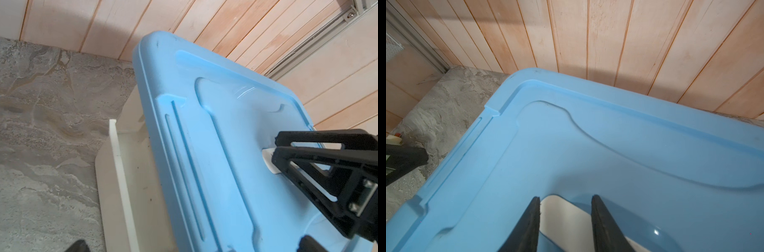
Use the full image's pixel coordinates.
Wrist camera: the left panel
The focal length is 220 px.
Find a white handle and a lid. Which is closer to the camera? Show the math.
White handle: at (270, 161), depth ≈ 20.8 cm
Lid: at (224, 159), depth ≈ 16.6 cm
Compare the depths: 16.6 < 20.8
Closer to the camera: lid
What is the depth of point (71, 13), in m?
0.301
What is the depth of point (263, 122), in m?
0.247
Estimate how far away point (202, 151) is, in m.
0.152
